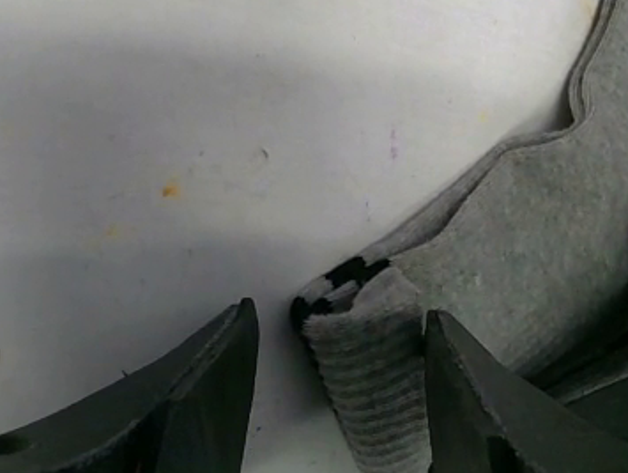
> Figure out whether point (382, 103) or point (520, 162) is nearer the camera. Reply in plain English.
Looks like point (382, 103).
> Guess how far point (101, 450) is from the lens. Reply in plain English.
Estimated at 2.9 in.
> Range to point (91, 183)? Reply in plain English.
Its depth is about 5.1 in.
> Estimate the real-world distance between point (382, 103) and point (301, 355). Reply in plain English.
roughly 2.5 in
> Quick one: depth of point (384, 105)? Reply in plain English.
6.5 in.
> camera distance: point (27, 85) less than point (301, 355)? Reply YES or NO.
YES.
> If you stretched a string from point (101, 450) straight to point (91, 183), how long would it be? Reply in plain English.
2.7 in
